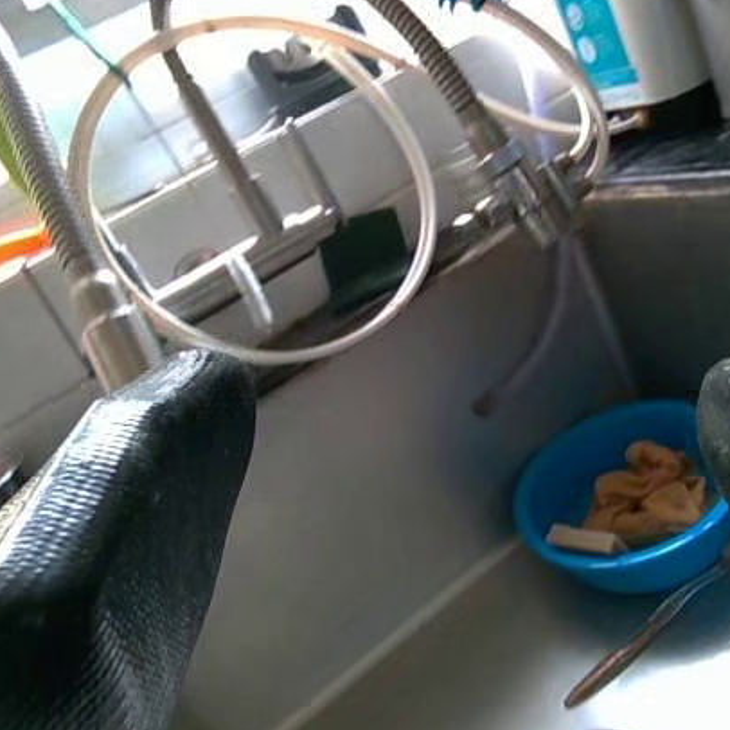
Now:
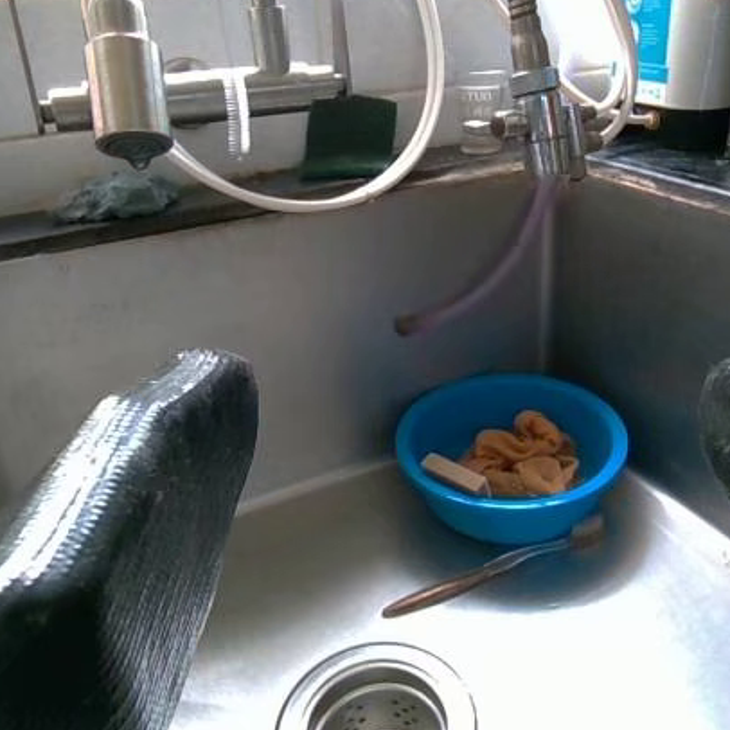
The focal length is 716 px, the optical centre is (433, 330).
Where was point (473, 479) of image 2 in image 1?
[602, 539]
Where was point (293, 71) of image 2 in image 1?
[287, 226]
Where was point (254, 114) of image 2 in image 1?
[266, 280]
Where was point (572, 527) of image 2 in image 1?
[722, 550]
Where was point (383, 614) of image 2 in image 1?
[566, 705]
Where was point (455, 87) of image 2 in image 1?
[442, 168]
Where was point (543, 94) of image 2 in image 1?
[515, 168]
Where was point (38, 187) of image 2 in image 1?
hidden
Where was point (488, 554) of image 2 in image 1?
[648, 606]
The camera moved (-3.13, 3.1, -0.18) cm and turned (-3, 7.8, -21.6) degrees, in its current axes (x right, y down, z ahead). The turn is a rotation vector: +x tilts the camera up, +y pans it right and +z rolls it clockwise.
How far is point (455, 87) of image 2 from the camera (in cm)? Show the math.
In image 1: (442, 168)
Lens distortion: small
Without the rotation = (442, 168) rotated by (3, -7.8, 21.6) degrees = (413, 125)
Disparity in x = 413 - 455 = -42 px
Pixels from centre = 413 - 433 = -20 px
Depth = (focal length × move right - pixels from centre × move ahead) / disparity = (716 × (-3.13) - (-20) × (-0.18)) / (-42) = (-2241.08 - 3.6) / (-42) = -2244.68 / (-42) = 53.4 cm
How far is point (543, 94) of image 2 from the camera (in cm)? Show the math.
In image 1: (515, 168)
Lens distortion: small
Without the rotation = (515, 168) rotated by (3, -7.8, 21.6) degrees = (481, 155)
Disparity in x = 481 - 543 = -62 px
Pixels from centre = 481 - 433 = 48 px
Depth = (focal length × move right - pixels from centre × move ahead) / disparity = (716 × (-3.13) - 48 × (-0.18)) / (-62) = (-2241.08 - (-8.64)) / (-62) = -2232.44 / (-62) = 36.0 cm
